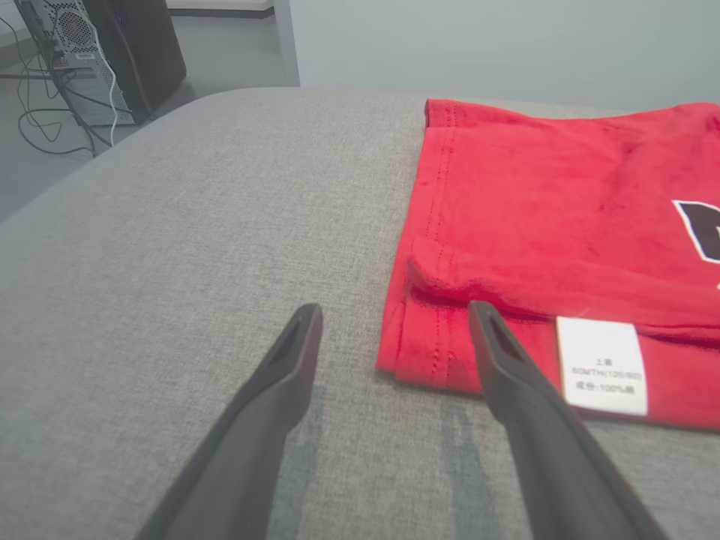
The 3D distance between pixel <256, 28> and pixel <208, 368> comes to 2765 millimetres.
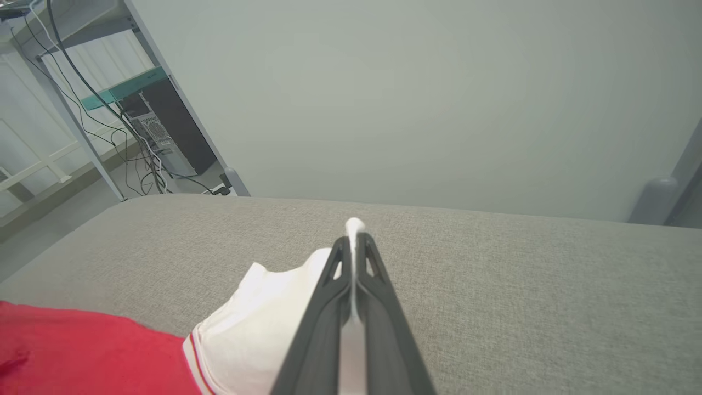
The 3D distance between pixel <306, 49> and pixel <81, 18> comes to 711 millimetres.
